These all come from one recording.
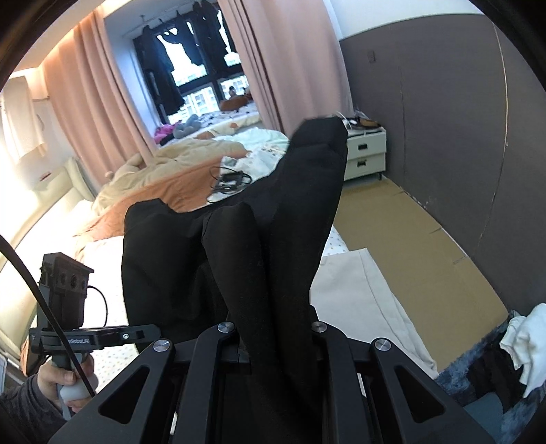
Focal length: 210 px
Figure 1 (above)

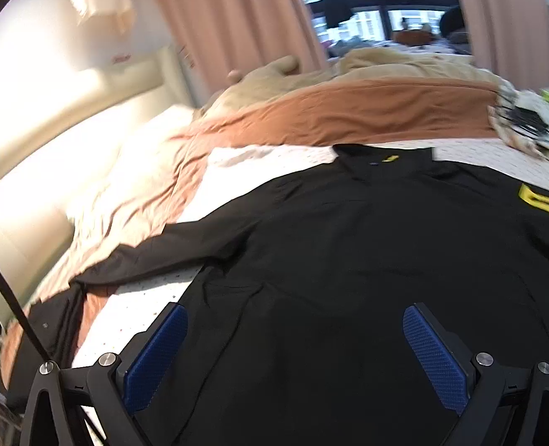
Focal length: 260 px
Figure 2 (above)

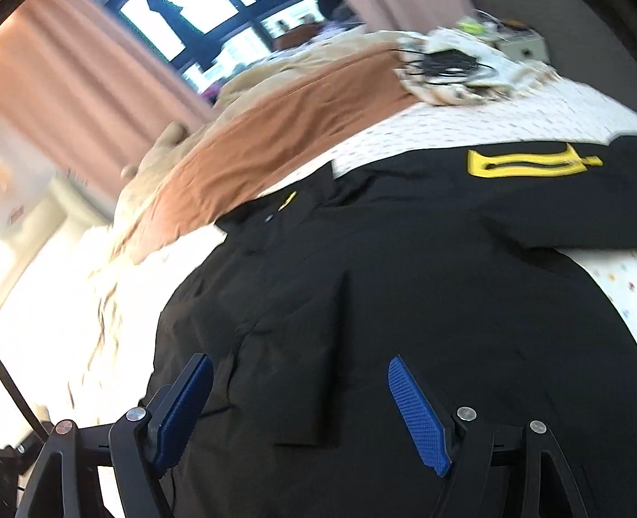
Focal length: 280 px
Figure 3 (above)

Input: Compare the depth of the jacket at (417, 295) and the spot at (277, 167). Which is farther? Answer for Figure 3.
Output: The spot at (277, 167)
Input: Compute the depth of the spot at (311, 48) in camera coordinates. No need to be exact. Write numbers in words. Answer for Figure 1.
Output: Fifty-four inches
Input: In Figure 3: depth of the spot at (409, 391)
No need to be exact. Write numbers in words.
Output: Four inches
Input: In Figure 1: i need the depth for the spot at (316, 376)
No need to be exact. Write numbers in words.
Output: Three inches
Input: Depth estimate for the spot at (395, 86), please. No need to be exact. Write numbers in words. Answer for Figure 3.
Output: Twenty-five inches
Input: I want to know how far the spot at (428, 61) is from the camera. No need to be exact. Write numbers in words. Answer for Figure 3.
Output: Twenty-two inches
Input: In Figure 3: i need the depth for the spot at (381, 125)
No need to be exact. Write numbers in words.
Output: Twenty-four inches
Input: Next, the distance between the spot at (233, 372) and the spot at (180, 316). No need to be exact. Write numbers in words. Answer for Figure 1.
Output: Five inches
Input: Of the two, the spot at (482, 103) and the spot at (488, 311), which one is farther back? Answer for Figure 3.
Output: The spot at (482, 103)
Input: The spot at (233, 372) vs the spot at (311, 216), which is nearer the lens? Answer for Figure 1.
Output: The spot at (233, 372)
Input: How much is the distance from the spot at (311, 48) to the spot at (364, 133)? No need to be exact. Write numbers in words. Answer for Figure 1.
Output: Thirty-four inches
